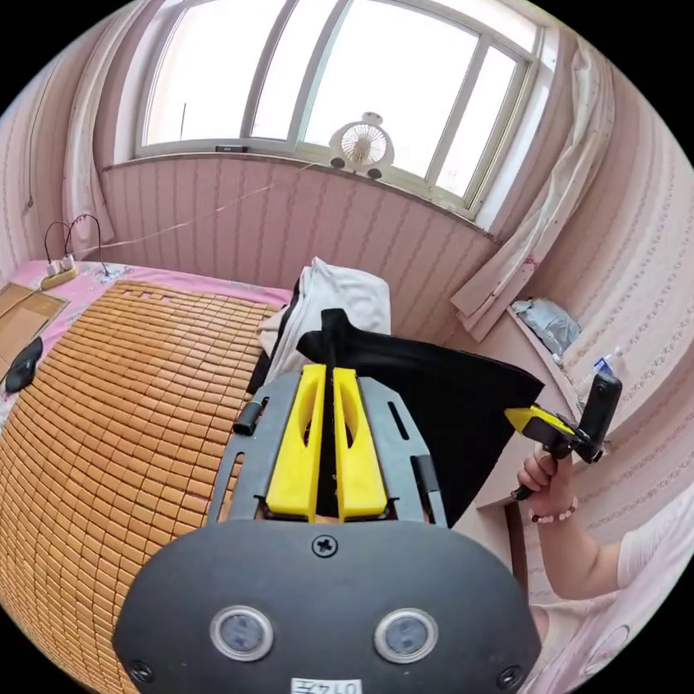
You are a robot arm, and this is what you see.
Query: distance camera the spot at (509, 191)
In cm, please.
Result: About 91.8 centimetres
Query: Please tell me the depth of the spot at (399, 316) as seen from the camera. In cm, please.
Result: About 151.5 centimetres
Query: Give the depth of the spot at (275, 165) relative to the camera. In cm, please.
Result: About 89.5 centimetres
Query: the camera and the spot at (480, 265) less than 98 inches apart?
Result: Yes
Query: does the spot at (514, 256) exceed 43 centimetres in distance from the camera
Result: Yes
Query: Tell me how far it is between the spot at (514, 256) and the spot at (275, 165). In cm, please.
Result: About 129.9 centimetres
